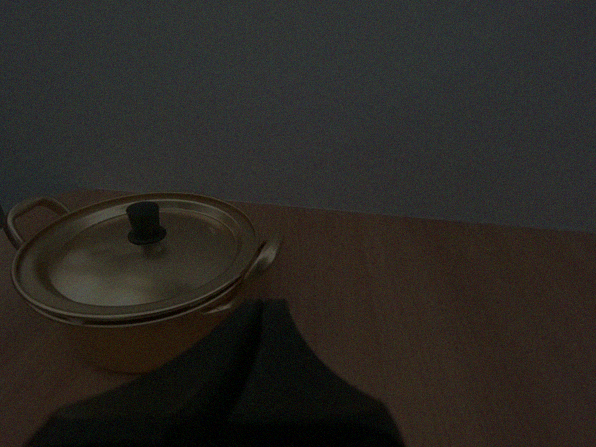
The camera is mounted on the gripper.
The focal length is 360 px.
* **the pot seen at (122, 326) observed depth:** 0.216 meters
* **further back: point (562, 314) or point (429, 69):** Point (429, 69)
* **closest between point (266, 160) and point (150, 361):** Point (150, 361)
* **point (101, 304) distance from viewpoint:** 0.225 meters
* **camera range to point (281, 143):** 0.460 meters
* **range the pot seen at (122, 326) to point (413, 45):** 0.388 meters
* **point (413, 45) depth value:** 0.395 meters
